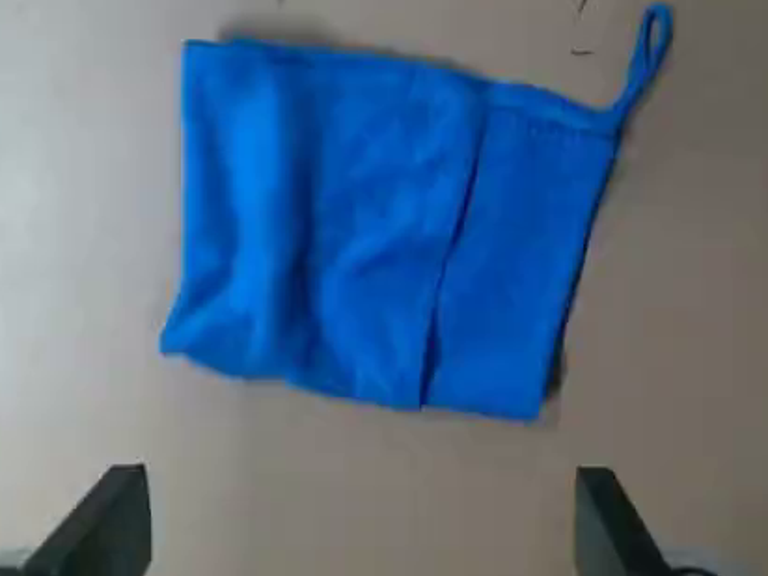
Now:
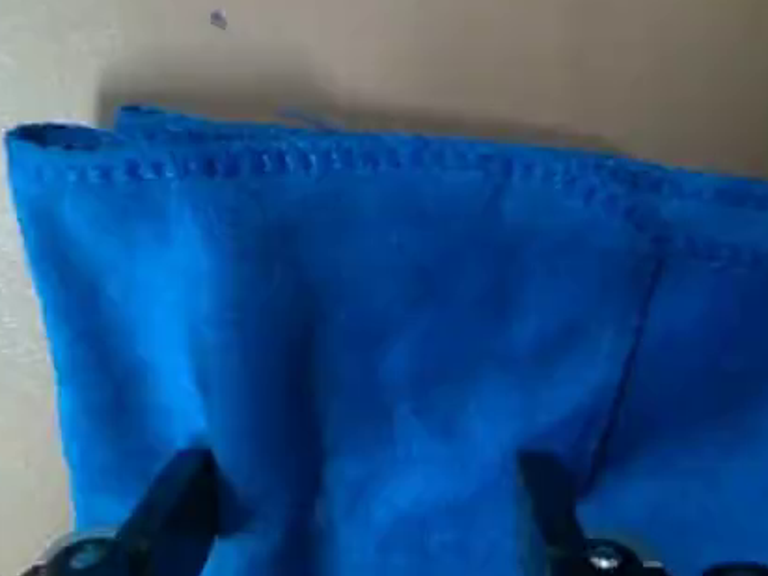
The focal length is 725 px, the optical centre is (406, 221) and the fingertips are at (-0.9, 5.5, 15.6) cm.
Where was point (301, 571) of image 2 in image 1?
[300, 293]
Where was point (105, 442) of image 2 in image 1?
[206, 211]
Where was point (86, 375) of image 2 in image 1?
[203, 171]
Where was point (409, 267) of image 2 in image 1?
[366, 119]
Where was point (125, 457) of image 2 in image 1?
[215, 221]
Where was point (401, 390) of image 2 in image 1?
[360, 192]
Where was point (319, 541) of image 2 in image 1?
[311, 275]
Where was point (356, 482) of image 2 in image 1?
[332, 242]
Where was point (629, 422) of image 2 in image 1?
[473, 214]
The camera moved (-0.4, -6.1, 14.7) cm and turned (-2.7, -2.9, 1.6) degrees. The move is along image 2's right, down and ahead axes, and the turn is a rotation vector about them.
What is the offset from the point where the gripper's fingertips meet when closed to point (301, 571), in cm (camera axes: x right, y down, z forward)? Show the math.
In image 1: (300, 293)
Lens distortion: small
With the camera's turn undone = (300, 293) rotated by (2.7, 2.9, -1.6) degrees = (339, 261)
Shift in y = 261 - 571 = -310 px
Pixels from centre = 261 - 221 = 40 px
Depth = (focal length * move down - pixels from centre * move ahead) / shift = (725 * (-6.1) - 40 * 14.7) / (-310) = (-4422.5 - 588) / (-310) = -5010.5 / (-310) = 16.2 cm
Right of the camera = (x - centre x) * depth / focal length = (301 - 406) * 16.2 / 725 = -2.3 cm
Down from the camera = (y - centre y) * depth / focal length = (571 - 221) * 16.2 / 725 = 7.8 cm
Offset = (right, down, depth) - fingertips = (-2.3, 7.8, 16.2) - (-0.9, 5.5, 15.6) = (-1.4, 2.3, 0.6) cm
Between the fingers? no
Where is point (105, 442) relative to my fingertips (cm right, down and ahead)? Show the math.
In image 1: (206, 211)
Lens distortion: small
With the camera's turn undone = (206, 211) rotated by (2.7, 2.9, -1.6) degrees = (244, 182)
Shift in y = 182 - 442 = -260 px
Pixels from centre = 182 - 221 = -39 px
Depth = (focal length * move down - pixels from centre * move ahead) / shift = (725 * (-6.1) - (-39) * 14.7) / (-260) = (-4422.5 - (-573.3)) / (-260) = -3849.2 / (-260) = 14.8 cm
Right of the camera = (x - centre x) * depth / focal length = (105 - 406) * 14.8 / 725 = -6.1 cm
Down from the camera = (y - centre y) * depth / focal length = (442 - 221) * 14.8 / 725 = 4.5 cm
Offset = (right, down, depth) - fingertips = (-6.1, 4.5, 14.8) - (-0.9, 5.5, 15.6) = (-5.2, -1.0, -0.8) cm
Between the fingers? no
